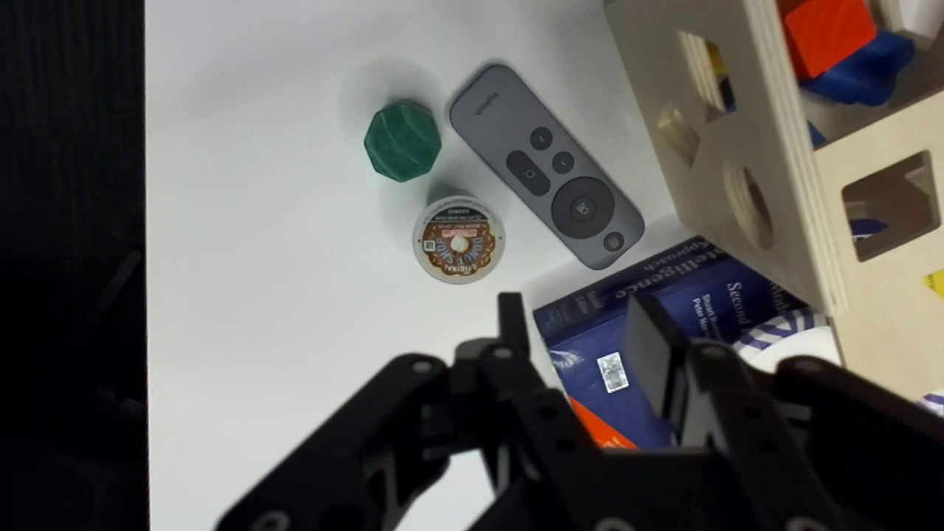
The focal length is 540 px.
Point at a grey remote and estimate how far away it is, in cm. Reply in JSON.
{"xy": [527, 118], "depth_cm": 31.3}
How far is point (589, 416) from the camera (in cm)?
33.2
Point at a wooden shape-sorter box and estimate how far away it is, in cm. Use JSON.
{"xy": [738, 147], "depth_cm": 22.2}
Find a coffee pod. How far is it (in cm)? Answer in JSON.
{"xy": [459, 240], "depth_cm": 29.1}
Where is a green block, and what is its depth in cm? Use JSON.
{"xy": [403, 139], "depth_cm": 27.8}
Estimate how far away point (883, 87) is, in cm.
27.6
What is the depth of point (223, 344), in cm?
35.6
